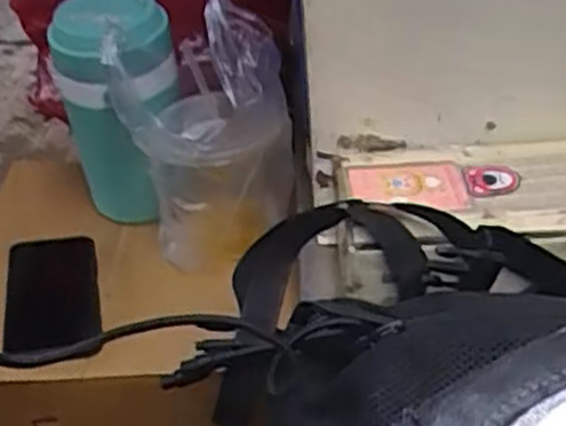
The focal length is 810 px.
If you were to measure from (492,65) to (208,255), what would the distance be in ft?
1.184

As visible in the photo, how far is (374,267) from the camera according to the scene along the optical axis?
50.4 cm

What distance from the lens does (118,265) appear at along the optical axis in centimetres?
79.9

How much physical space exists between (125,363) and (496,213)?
0.308m

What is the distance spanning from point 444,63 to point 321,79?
18.8 centimetres

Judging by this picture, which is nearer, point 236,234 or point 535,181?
point 535,181

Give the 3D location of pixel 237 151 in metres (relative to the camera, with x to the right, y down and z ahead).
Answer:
(-0.038, -0.050, 0.668)

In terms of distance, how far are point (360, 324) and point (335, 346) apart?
0.067 feet

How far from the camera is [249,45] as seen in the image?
2.176 ft

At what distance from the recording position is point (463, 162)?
1.880 feet

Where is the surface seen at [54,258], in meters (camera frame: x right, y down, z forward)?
(-0.219, 0.043, 0.780)

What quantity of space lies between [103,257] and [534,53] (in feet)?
1.634

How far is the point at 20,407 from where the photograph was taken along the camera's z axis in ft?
2.241

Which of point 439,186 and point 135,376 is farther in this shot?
point 135,376

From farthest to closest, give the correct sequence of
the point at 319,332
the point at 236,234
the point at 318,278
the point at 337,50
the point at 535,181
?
the point at 236,234 → the point at 318,278 → the point at 337,50 → the point at 535,181 → the point at 319,332

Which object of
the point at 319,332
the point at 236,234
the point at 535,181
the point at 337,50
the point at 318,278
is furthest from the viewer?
the point at 236,234

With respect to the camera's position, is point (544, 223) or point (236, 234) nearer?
point (544, 223)

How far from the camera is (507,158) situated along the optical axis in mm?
562

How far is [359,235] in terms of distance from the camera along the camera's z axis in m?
0.494

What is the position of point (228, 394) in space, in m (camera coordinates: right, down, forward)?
(-0.034, 0.112, 0.502)

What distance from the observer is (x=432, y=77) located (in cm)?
53.7

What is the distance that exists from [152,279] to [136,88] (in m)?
0.194

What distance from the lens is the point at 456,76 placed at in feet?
1.711
